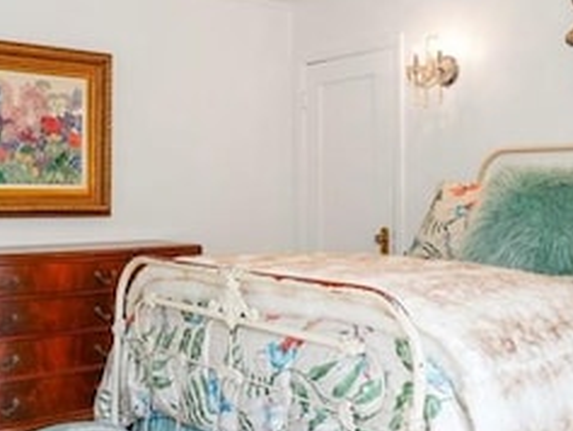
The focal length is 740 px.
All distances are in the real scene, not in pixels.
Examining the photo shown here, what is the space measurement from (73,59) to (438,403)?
315 cm

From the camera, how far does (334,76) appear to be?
4.76m

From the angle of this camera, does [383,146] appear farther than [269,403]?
Yes

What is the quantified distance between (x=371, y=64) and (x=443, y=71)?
58 cm

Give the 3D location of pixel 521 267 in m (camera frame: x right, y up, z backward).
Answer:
(0.86, -0.19, -2.77)

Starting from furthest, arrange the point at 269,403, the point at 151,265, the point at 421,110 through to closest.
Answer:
the point at 421,110, the point at 151,265, the point at 269,403

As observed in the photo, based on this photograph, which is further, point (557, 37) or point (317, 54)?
point (317, 54)

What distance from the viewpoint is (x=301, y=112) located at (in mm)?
4988

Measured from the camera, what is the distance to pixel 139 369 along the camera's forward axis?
248 cm

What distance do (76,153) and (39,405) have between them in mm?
1392

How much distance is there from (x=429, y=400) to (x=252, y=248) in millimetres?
3421

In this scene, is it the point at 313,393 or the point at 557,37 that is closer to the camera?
the point at 313,393

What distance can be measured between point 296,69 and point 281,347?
11.2ft

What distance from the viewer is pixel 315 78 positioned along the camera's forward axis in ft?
16.1

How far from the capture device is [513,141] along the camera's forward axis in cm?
380

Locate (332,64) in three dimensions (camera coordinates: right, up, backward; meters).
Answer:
(0.29, 0.98, -4.77)

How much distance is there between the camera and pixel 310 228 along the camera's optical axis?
4956 mm

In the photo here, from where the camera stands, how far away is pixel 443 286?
78.5 inches

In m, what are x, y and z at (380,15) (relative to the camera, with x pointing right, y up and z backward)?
(0.56, 1.21, -4.46)

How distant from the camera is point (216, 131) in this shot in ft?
15.6

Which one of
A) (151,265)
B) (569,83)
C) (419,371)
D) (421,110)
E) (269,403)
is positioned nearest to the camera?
(419,371)

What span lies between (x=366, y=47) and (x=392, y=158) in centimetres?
73

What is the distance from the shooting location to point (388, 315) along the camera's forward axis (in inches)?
67.2
